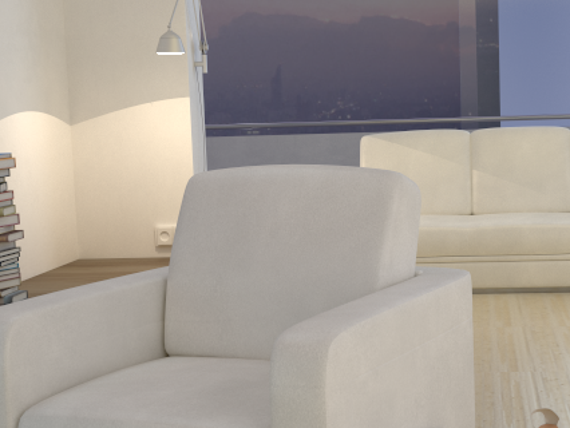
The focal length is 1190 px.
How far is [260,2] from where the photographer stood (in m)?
14.4

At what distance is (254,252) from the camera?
118 inches

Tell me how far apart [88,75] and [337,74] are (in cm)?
824

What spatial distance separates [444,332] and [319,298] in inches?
12.6

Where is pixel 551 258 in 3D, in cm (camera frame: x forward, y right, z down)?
(610, 139, 23)

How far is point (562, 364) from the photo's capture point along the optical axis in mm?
4449

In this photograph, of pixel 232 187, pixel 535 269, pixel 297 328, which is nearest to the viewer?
pixel 297 328

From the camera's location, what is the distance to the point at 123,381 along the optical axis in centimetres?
277

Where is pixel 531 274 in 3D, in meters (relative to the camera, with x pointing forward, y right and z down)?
(6.13, 1.29, 0.32)

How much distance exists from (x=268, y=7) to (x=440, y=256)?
343 inches

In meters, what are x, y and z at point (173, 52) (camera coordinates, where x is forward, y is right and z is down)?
(6.36, -0.58, -0.85)

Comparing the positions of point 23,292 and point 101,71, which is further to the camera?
point 101,71

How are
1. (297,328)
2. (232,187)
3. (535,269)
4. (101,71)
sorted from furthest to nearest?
(101,71)
(535,269)
(232,187)
(297,328)

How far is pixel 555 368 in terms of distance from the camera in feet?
14.4

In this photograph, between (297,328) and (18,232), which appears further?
(18,232)

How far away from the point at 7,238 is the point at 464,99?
5.11m

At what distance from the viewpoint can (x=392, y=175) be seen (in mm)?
2914

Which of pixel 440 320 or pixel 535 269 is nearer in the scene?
pixel 440 320

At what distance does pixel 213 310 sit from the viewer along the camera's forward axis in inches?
119

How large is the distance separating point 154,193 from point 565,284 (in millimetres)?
2441

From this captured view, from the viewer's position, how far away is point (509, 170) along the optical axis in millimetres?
6672

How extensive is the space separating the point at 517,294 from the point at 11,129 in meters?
2.73

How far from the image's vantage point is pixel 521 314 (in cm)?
553
